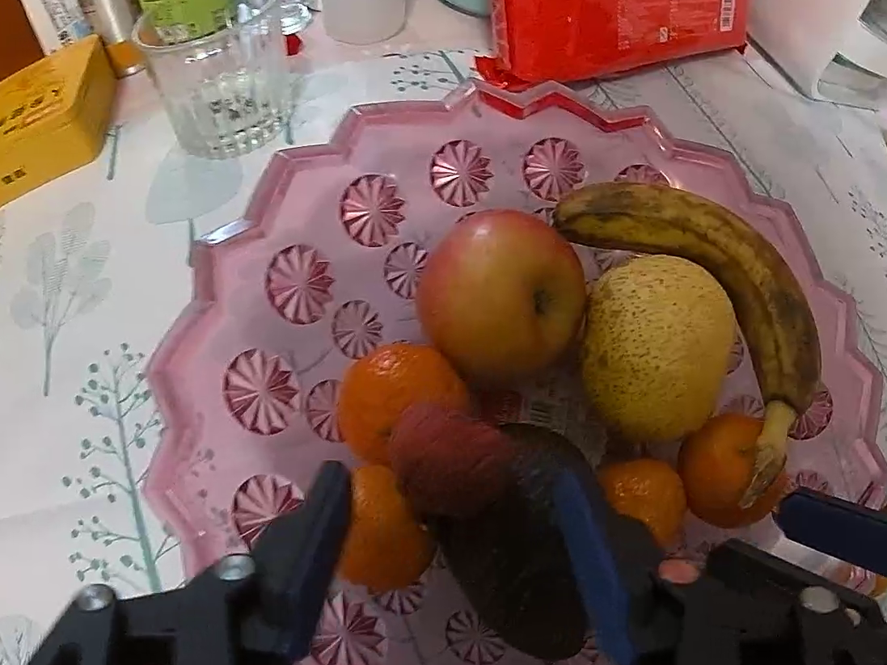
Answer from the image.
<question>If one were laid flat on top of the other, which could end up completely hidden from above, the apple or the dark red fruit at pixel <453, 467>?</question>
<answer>The dark red fruit</answer>
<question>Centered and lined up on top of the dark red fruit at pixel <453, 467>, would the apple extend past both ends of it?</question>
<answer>Yes</answer>
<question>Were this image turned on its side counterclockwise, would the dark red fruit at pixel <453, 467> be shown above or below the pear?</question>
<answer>Below</answer>
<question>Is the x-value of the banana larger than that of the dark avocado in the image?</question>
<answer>Yes</answer>
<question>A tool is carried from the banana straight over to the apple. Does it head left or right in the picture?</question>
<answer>Left</answer>
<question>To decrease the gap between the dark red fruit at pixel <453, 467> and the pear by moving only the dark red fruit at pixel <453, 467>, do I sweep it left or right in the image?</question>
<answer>Right</answer>
